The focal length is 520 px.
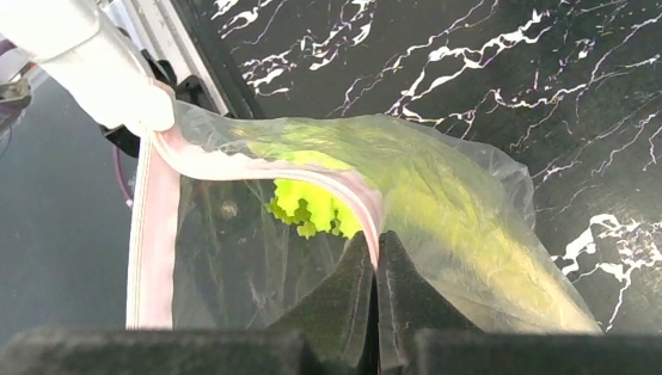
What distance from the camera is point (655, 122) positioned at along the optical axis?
39.5 centimetres

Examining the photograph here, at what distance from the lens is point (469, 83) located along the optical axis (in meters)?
0.472

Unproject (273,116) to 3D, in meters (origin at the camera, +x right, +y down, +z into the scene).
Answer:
(-0.061, -0.076, 0.563)

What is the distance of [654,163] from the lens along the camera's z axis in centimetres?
38.9

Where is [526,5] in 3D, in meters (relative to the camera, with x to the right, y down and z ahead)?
(0.182, -0.170, 0.462)

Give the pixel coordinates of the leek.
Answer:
[320, 204]

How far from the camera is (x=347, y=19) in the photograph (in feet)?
1.796

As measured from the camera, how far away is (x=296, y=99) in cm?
55.4

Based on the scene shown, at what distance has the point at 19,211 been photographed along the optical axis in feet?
2.322

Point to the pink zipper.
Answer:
[157, 241]

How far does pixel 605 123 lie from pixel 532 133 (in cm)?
6.0

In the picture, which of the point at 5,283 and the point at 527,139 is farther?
the point at 5,283

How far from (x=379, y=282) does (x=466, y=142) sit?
0.374m

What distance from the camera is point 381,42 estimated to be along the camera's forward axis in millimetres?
523

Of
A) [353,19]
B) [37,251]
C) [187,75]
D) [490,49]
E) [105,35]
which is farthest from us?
[37,251]

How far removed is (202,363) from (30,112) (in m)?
0.822

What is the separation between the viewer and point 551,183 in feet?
1.384

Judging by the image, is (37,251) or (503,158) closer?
(503,158)

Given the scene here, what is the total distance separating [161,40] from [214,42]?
8.4cm
